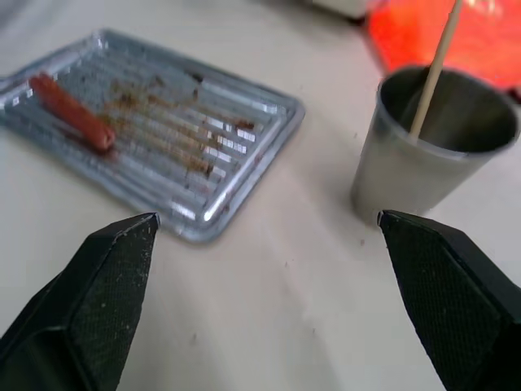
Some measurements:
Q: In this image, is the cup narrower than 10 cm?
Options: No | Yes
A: Yes
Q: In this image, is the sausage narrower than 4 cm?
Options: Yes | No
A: Yes
